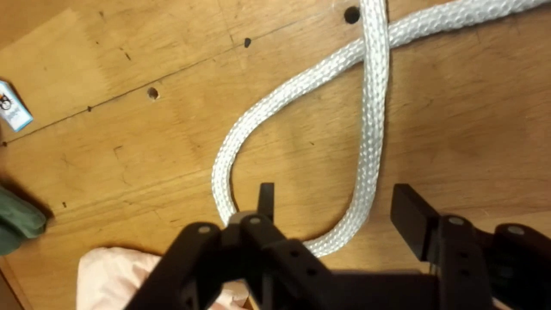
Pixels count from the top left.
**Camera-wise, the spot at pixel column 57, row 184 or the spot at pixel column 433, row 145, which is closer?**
the spot at pixel column 433, row 145

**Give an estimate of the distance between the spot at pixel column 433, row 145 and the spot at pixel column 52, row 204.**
14.6 inches

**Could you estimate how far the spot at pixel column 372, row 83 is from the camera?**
7.7 inches

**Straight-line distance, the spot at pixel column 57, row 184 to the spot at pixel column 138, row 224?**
4.0 inches

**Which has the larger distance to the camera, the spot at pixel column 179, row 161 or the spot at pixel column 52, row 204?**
the spot at pixel column 52, row 204

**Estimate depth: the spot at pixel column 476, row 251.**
3.8 inches

